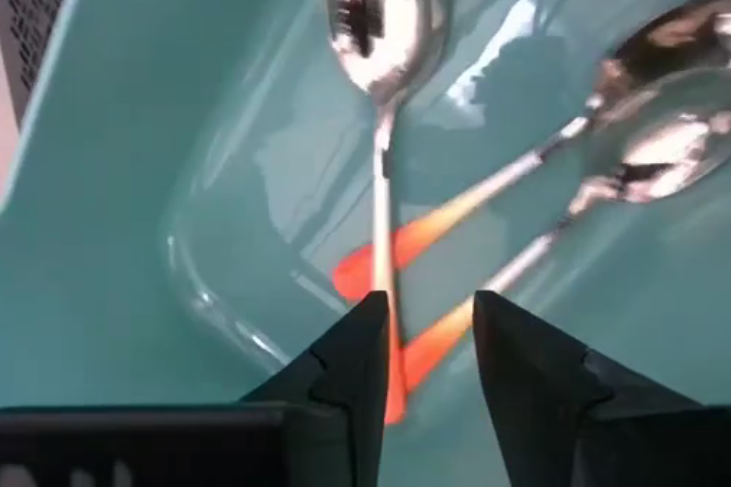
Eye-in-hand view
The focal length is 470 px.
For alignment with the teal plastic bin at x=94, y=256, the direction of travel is left.
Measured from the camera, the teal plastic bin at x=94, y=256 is 6.7 inches away.
